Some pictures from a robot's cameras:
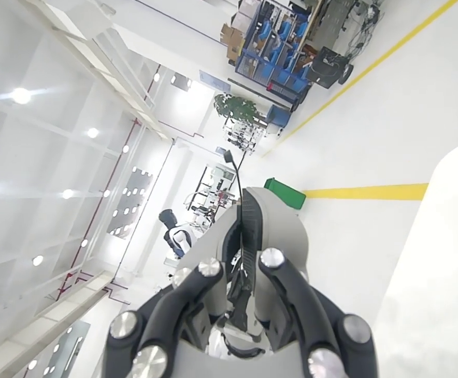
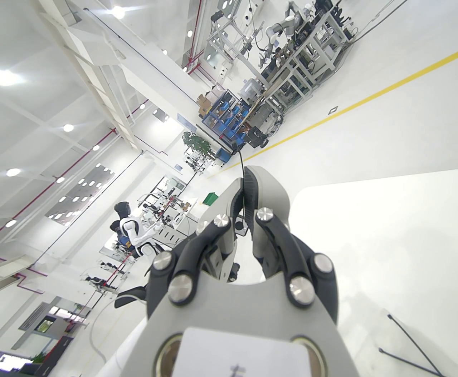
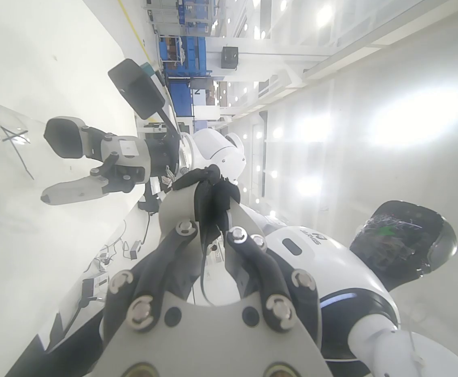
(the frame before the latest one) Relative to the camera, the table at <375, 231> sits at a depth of 1.1 feet.
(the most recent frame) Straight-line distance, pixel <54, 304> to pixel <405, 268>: 2.5 feet.
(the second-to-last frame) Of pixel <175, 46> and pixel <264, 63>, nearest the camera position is pixel <264, 63>.
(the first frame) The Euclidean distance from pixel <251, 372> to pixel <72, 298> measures 28.0 feet.
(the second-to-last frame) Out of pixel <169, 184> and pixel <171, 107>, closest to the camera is pixel <171, 107>.
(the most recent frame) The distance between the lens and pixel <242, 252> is 0.3 feet.
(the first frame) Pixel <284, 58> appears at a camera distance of 13.9 feet.
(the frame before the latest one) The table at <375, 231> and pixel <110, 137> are 27.3 feet apart.
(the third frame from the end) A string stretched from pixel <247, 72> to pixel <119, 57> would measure 10.3 feet.
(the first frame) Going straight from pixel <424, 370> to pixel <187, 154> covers 24.6 feet.
